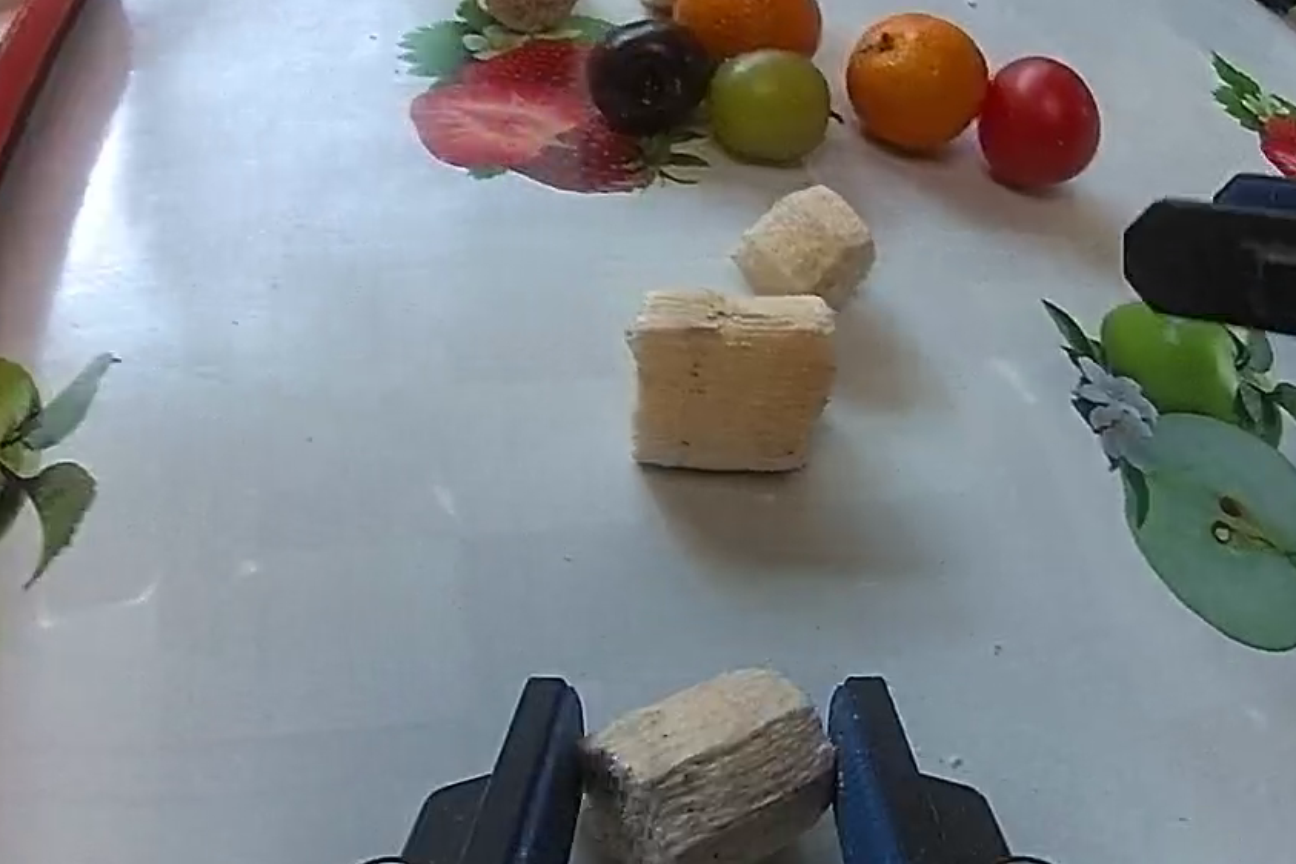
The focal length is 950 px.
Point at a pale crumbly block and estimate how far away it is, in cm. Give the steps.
Pixel: (711, 783)
Edges: (604, 835), (824, 725)
Apparent span = √((824 − 604)² + (835 − 725)²) = 246 px
Real span ≈ 3.1 cm
Depth = focal length × real span ÷ apparent span = 950 × 3.1 ÷ 246 = 12.0 cm
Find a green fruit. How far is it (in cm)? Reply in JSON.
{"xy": [766, 105], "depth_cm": 19.9}
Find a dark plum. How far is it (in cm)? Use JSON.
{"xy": [648, 69], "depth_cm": 19.8}
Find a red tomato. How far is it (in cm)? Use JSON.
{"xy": [1038, 120], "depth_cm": 20.8}
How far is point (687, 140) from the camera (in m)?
0.213
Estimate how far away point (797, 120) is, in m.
0.202
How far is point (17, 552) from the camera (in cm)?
13.0
